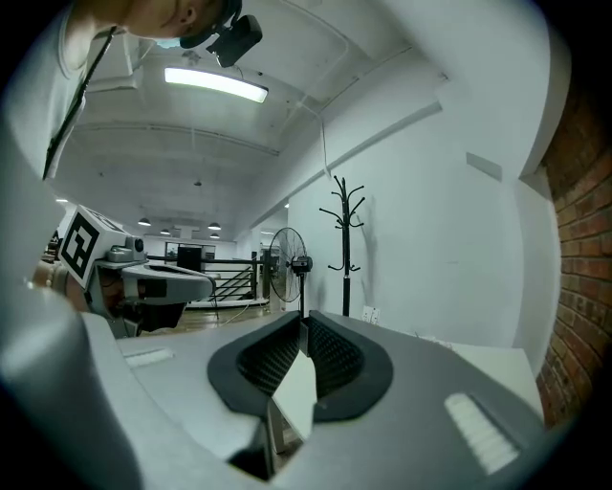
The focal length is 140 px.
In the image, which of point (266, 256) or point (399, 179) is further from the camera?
point (266, 256)

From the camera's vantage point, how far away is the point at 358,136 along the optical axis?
114.8 centimetres

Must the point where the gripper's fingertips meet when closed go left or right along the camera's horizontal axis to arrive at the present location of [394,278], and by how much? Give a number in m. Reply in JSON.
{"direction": "right", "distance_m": 0.643}

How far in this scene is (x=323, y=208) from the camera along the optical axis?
5.229ft

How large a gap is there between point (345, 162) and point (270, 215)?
233.4cm

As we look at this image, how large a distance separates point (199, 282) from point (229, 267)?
12.474 ft

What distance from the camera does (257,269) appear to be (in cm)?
356.9

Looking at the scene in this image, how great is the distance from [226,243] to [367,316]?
17.595ft

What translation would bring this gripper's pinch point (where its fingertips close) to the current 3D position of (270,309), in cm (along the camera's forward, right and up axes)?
(266.9, -65.4, -135.3)

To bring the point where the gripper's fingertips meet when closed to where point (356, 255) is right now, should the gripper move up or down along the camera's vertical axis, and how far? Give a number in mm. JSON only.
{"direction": "down", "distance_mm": 65}

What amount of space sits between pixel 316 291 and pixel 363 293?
0.602 m

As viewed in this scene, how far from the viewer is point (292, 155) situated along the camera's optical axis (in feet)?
7.643

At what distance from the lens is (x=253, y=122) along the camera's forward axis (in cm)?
201.9

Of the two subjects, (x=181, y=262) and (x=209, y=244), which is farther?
(x=209, y=244)

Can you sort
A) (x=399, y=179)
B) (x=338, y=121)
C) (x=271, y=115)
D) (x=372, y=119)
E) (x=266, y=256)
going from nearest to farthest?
(x=399, y=179) → (x=372, y=119) → (x=338, y=121) → (x=271, y=115) → (x=266, y=256)

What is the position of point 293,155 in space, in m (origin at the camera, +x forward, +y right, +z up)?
(2.292, -0.159, 1.486)

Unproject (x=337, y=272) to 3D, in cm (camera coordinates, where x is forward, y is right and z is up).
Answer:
(133.9, 33.1, -29.6)

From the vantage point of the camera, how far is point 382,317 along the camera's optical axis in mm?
906

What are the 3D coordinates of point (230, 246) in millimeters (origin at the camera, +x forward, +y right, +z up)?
(4994, -2618, -190)

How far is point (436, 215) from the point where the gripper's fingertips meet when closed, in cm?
101.8

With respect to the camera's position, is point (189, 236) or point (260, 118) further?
point (189, 236)

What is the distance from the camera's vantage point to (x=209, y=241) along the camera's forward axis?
4854 millimetres

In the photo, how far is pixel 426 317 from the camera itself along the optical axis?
655mm

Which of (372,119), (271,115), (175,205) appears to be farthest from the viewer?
(175,205)

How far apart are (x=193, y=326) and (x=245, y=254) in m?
3.339

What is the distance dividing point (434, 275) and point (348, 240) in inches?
23.64

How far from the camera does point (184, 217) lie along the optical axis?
453.1 cm
